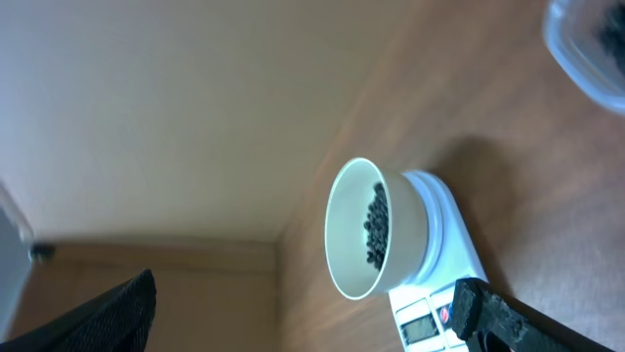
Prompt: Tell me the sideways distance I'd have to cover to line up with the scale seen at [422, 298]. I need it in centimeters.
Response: right: 13.0

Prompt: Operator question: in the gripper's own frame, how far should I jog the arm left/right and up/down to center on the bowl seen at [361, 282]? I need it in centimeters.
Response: right: 6.5, down: 21.7

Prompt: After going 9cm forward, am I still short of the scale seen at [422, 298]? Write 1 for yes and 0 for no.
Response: 1

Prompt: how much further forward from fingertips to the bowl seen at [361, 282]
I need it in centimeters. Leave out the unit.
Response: 23.6

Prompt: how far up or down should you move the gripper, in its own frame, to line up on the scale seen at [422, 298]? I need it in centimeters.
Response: down: 21.2

